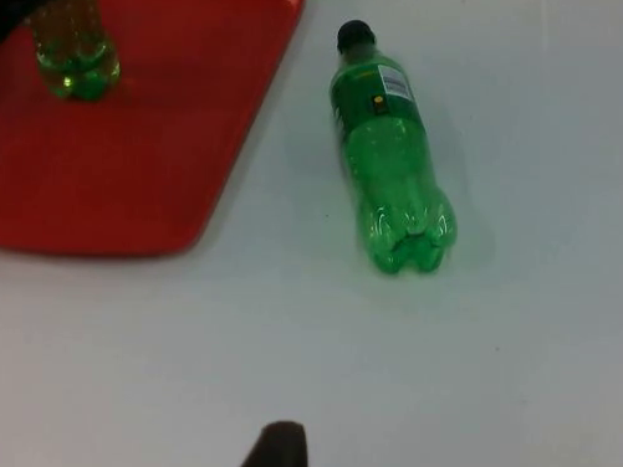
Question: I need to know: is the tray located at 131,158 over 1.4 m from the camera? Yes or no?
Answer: no

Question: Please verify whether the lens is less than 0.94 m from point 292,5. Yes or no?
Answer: yes

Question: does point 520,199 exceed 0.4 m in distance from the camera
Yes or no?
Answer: yes

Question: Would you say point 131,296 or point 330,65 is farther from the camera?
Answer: point 330,65

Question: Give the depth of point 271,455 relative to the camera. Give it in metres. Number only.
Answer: 0.100

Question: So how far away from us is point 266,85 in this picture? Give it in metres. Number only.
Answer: 0.627

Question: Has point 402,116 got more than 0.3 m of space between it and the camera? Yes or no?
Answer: yes

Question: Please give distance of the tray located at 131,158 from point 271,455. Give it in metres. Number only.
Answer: 0.503

